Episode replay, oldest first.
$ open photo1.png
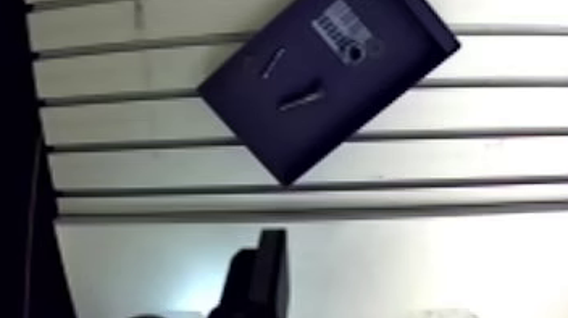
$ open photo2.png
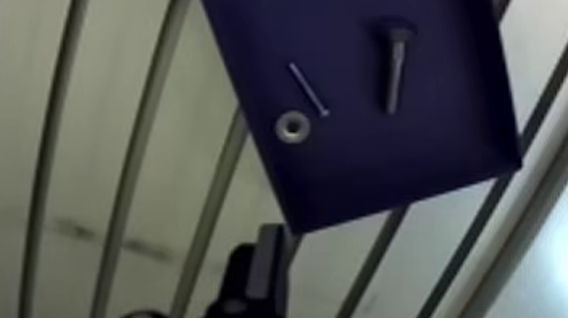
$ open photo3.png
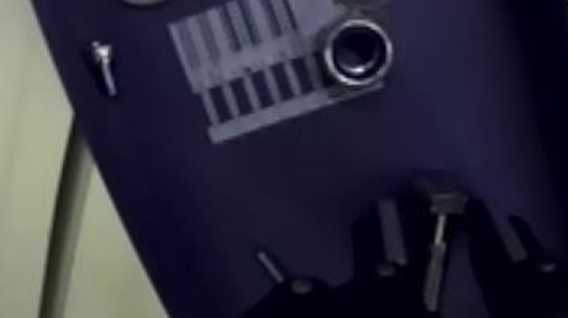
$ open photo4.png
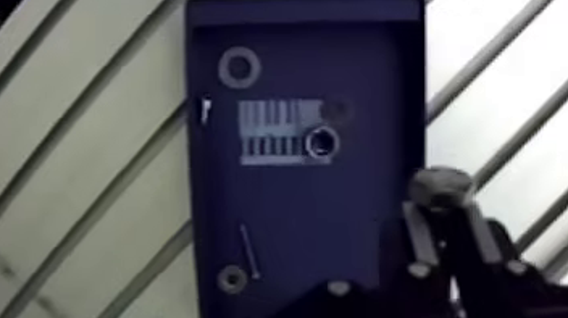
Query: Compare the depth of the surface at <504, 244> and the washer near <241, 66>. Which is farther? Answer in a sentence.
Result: Between the surface at <504, 244> and the washer near <241, 66>, the one lying at greater depth is the washer near <241, 66>.
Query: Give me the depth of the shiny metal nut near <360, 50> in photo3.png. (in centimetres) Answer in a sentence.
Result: In camera coordinates, the shiny metal nut near <360, 50> in photo3.png has a depth of 16.5 cm.
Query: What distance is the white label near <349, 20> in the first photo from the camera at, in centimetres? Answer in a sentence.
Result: The z-distance from the camera to the white label near <349, 20> in the first photo is 55.1 cm.
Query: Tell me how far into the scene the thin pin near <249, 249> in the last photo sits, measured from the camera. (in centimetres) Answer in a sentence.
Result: As far as I can tell, the thin pin near <249, 249> in the last photo is 35.8 cm from the camera.
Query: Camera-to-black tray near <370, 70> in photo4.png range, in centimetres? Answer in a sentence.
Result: As far as I can tell, the black tray near <370, 70> in photo4.png is 34.1 cm from the camera.
